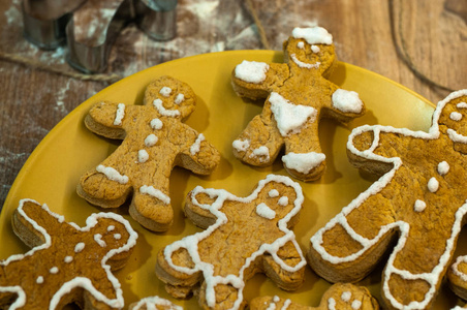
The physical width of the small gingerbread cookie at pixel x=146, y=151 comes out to 0.071 m.
